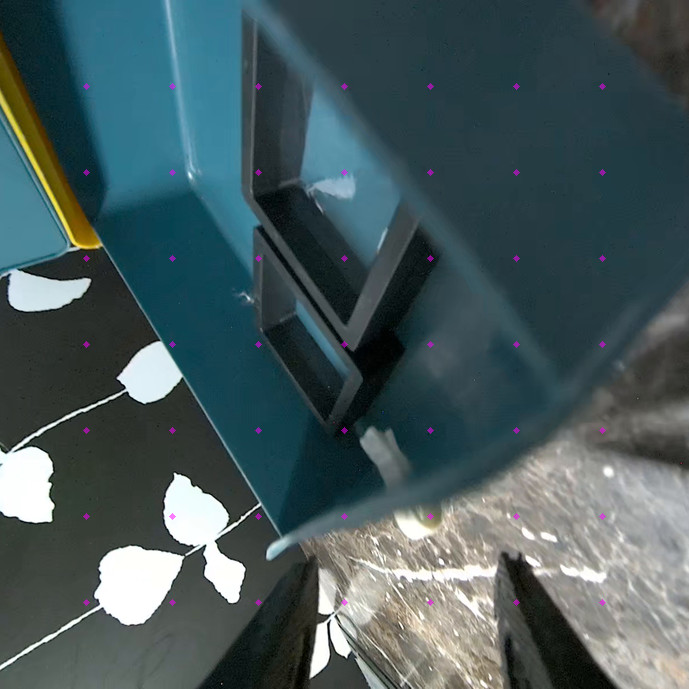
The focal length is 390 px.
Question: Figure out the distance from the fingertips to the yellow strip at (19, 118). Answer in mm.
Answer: Approximately 197 millimeters.

